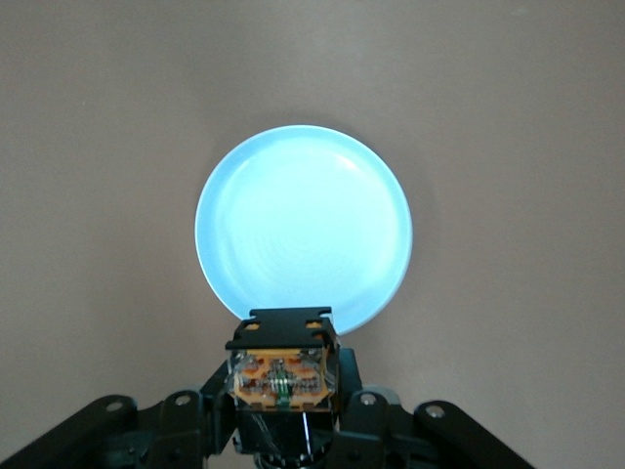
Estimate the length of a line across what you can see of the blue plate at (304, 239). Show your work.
Actual span ≈ 18.9 cm
Edge pixels: (196, 210), (413, 242)
Span in the image = √((413 − 196)² + (242 − 210)²) = 219 px
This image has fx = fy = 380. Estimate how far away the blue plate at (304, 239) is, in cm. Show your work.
Distance = focal length × actual span ÷ span in the image = 380 × 18.9 ÷ 219 = 32.8 cm
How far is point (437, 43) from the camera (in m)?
0.315
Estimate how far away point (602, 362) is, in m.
0.351
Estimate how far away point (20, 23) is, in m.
0.329
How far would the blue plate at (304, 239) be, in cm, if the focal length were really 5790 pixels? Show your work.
Distance = focal length × actual span ÷ span in the image = 5790 × 18.9 ÷ 219 = 499.7 cm
